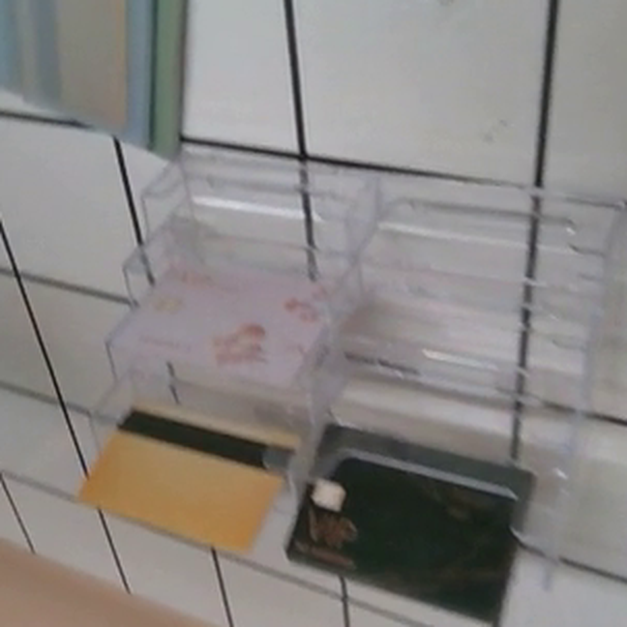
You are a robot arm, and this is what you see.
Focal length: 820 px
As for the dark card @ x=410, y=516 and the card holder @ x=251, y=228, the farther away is the card holder.
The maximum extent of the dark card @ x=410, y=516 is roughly 8.5 centimetres.
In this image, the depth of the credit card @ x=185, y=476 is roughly 33.8 centimetres.
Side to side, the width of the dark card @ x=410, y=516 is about 5.4 centimetres.
